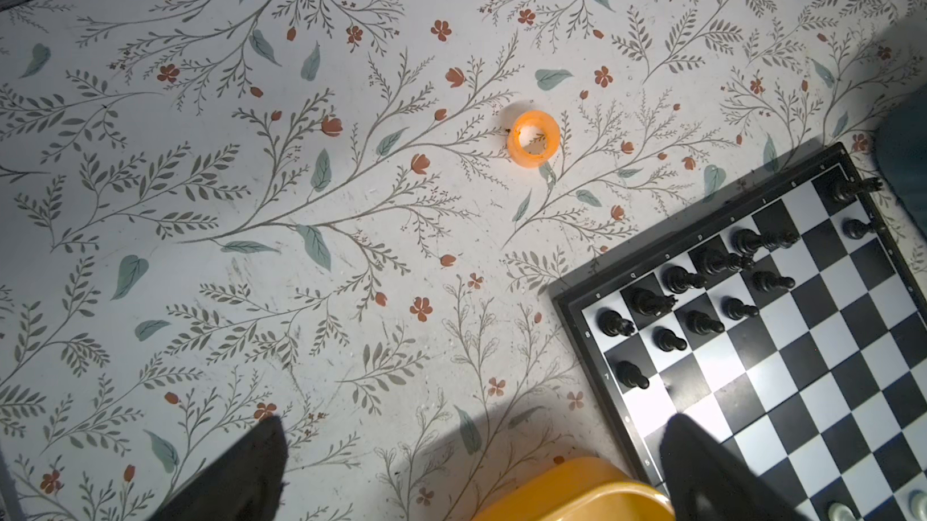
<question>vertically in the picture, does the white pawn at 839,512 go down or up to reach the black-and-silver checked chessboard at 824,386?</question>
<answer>Up</answer>
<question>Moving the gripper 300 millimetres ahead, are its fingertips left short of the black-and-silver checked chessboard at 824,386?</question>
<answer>No</answer>
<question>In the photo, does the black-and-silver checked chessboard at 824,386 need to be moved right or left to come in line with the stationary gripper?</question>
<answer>Left</answer>
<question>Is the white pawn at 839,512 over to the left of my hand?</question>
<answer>No</answer>
